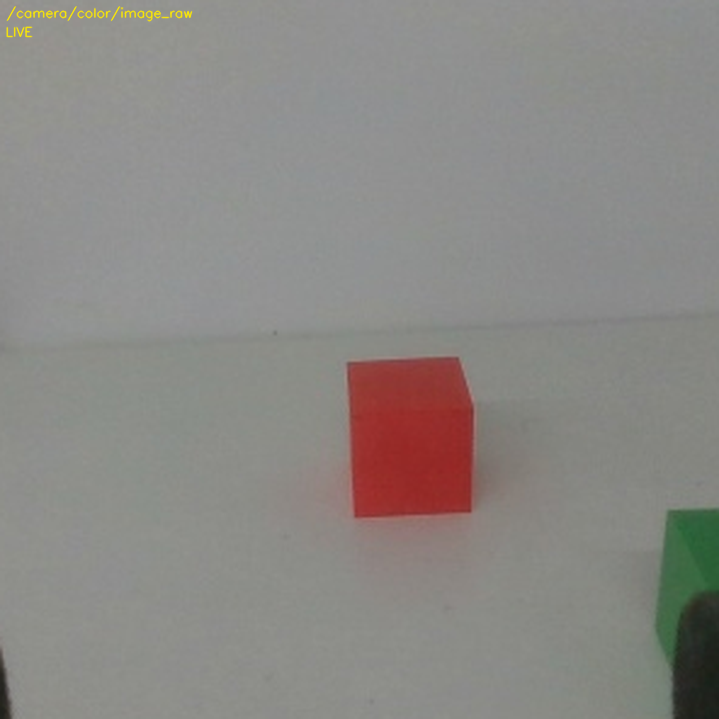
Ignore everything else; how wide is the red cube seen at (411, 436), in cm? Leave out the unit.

5.2

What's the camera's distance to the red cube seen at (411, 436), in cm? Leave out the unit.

46.1

